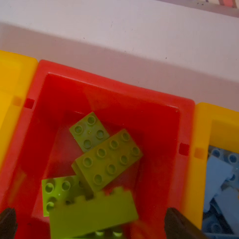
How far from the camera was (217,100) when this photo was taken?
227 mm

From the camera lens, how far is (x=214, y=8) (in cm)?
27.8

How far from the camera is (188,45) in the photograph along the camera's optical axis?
0.788 feet

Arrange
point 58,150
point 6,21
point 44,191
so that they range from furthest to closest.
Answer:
point 6,21, point 58,150, point 44,191

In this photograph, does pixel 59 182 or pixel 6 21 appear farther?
pixel 6 21

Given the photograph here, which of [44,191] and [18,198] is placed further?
[44,191]

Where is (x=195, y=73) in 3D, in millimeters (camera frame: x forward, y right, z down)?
(232, 92, -54)

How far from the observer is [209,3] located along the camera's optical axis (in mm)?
281

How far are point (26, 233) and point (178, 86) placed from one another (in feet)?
0.76

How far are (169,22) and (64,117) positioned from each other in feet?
0.62

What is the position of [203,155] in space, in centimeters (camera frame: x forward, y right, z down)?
(12.1, 5.3, 2.2)

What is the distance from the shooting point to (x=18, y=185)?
0.11 meters

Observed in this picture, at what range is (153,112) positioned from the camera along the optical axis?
0.461ft

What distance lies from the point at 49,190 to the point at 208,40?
10.28 inches

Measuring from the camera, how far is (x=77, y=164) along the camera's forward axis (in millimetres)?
145

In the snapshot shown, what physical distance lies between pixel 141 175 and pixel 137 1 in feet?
0.73

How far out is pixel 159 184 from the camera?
0.436 ft

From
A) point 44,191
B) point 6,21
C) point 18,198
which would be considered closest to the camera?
point 18,198

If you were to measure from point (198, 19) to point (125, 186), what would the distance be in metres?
0.23

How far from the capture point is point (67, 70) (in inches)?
4.76

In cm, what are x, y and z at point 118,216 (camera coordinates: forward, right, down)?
(13.7, -0.2, 7.5)

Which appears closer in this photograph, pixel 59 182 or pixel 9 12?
pixel 59 182

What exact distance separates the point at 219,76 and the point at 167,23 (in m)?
0.09
